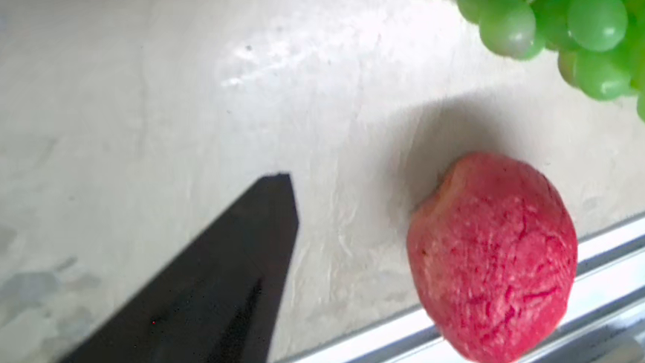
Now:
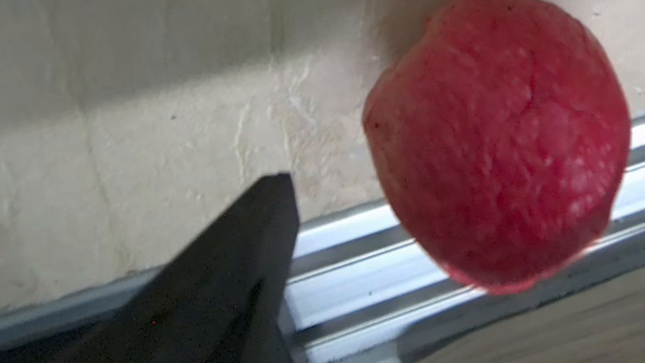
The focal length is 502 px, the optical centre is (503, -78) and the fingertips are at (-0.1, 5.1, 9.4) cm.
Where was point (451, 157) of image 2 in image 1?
[477, 271]
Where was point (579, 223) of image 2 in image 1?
[547, 317]
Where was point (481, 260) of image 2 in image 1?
[487, 344]
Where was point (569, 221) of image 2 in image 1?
[545, 311]
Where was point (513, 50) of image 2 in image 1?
[511, 198]
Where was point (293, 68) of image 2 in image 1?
[344, 213]
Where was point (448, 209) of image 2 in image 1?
[472, 306]
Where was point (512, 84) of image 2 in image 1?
[512, 221]
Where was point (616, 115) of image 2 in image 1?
[570, 239]
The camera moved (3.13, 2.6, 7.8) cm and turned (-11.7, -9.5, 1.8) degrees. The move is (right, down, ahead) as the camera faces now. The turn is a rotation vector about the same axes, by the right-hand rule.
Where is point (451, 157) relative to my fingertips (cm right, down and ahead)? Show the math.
Same point in image 1: (477, 271)
Lens distortion: small
With the camera's turn undone = (477, 271) rotated by (11.7, 9.5, -1.8) degrees = (567, 137)
Disparity in x = 567 − 451 = 116 px
Pixels from centre = 567 − 503 = 64 px
Depth = (focal length × move right − pixels from centre × move ahead) / disparity = (502 × 3.13 − 64 × 7.8) / 116 = (1571.26 − 499.2) / 116 = 1072.06 / 116 = 9.2 cm
Right of the camera ≈ -1.0 cm
Down from the camera ≈ 4.0 cm
From the fingertips = (right, down, depth) − fingertips = (-1.0, 4.0, 9.2) − (-0.1, 5.1, 9.4) = (-0.9, -1.1, -0.2) cm
Would closing now pinch that exact spot? maybe
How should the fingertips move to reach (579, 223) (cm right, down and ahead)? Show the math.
Same point in image 1: (547, 317)
Lens distortion: small
With the camera's turn undone = (547, 317) rotated by (11.7, 9.5, -1.8) degrees = (632, 178)
Disparity in x = 632 − 579 = 53 px
Pixels from centre = 632 − 503 = 129 px
Depth = (focal length × move right − pixels from centre × move ahead) / disparity = (502 × 3.13 − 129 × 7.8) / 53 = (1571.26 − 1006.2) / 53 = 565.06 / 53 = 10.7 cm
Right of the camera ≈ 1.6 cm
Down from the camera ≈ 6.1 cm
From the fingertips = (right, down, depth) − fingertips = (1.6, 6.1, 10.7) − (-0.1, 5.1, 9.4) = (1.7, 1.0, 1.3) cm
Would closing now pinch that exact spot? maybe
